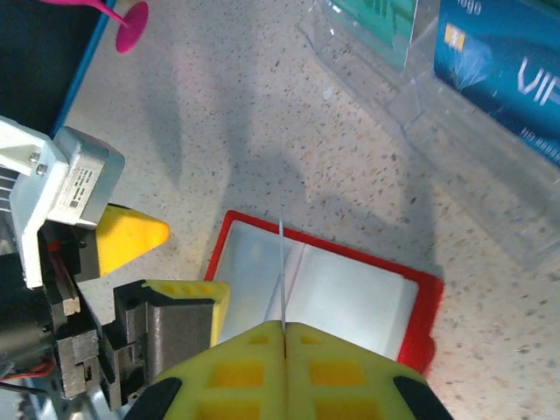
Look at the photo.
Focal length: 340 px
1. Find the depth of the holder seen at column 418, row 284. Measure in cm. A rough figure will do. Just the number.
18
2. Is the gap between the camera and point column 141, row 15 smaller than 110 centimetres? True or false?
true
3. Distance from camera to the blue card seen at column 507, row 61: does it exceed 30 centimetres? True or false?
false
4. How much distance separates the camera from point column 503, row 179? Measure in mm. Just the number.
167
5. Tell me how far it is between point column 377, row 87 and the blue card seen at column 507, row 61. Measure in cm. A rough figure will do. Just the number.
10
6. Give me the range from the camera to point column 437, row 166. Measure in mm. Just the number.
187
